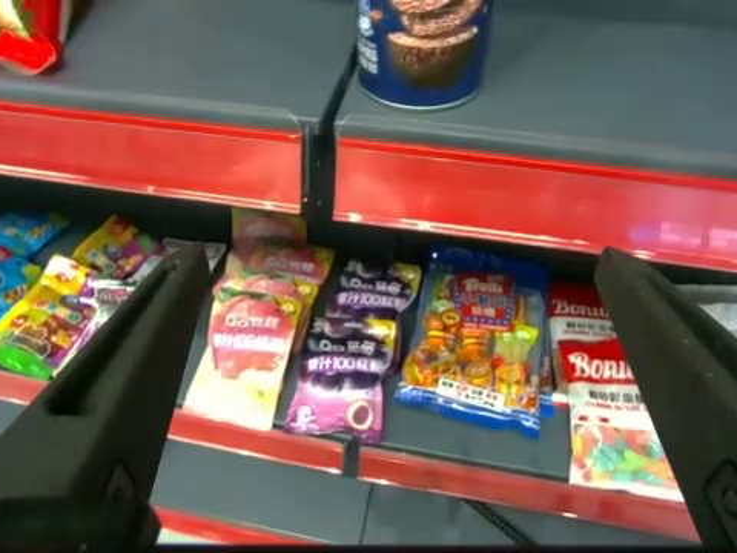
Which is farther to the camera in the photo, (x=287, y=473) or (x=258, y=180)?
(x=287, y=473)

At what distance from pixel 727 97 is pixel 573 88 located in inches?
2.96

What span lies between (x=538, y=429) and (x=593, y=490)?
0.083 meters

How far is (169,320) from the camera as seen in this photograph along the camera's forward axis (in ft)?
0.331

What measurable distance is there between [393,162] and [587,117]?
9.5 cm

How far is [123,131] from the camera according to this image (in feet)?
0.861

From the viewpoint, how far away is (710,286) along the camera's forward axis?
0.648m

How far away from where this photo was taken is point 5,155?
11.10 inches

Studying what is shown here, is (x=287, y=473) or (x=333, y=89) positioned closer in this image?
(x=333, y=89)

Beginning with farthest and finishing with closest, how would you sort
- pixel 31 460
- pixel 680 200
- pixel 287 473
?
pixel 287 473
pixel 680 200
pixel 31 460

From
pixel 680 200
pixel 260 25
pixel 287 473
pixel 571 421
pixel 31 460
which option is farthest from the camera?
pixel 287 473

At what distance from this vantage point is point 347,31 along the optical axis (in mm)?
307

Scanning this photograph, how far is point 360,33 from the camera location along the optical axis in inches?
9.51

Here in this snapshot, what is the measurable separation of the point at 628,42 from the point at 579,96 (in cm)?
7.5

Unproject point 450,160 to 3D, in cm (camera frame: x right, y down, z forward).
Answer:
(3.8, -5.3, 23.3)

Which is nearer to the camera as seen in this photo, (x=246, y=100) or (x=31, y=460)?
(x=31, y=460)

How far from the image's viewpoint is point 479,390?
55.8cm

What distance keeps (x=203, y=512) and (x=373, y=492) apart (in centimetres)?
30.2

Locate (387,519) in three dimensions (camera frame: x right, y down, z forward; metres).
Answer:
(0.033, 0.425, 0.865)

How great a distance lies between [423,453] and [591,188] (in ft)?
1.313

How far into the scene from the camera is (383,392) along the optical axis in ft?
1.904

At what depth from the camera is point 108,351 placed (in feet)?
0.294

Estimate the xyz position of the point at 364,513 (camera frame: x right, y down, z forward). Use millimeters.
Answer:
(-7, 417, 871)
